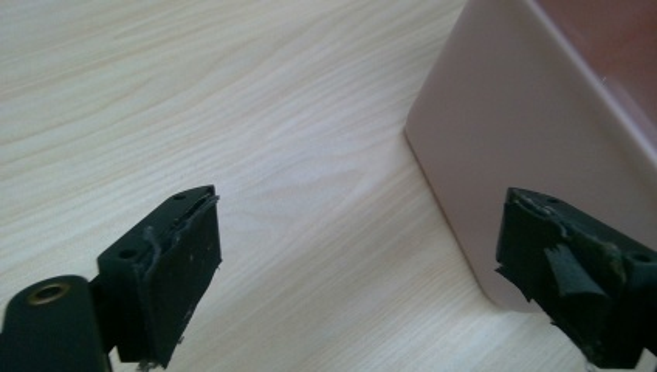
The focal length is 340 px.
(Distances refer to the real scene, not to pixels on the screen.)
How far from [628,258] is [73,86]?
0.295 meters

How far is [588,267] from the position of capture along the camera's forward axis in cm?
6.8

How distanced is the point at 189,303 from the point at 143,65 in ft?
0.731

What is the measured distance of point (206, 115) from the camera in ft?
0.757

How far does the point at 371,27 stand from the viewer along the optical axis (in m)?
0.280

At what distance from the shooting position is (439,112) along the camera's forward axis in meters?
0.186

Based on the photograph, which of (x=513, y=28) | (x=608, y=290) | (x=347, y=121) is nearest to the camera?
(x=608, y=290)

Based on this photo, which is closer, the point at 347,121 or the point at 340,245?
the point at 340,245

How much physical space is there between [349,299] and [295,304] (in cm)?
3.1

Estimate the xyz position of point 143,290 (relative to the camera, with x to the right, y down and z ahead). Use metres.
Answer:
(-0.034, 0.019, 0.062)

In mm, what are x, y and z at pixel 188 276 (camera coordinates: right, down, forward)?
(-32, 21, 77)

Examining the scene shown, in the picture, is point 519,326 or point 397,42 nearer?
point 519,326

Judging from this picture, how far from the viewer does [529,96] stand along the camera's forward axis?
0.418 feet

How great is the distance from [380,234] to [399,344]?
6.3 centimetres

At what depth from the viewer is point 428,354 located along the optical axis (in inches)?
7.38

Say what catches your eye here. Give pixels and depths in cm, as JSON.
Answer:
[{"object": "box wall", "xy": [512, 140], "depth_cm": 14.6}]

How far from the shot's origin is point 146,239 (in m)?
0.068

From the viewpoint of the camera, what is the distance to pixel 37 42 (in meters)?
0.239
